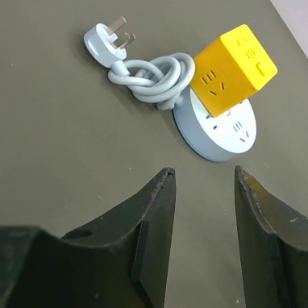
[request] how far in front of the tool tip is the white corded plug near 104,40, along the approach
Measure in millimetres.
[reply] 151
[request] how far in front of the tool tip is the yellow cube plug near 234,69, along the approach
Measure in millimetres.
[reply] 145
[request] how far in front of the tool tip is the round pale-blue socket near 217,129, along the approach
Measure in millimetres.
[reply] 129
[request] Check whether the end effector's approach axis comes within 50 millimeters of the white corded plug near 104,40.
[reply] Nope
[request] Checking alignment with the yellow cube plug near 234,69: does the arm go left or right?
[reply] right
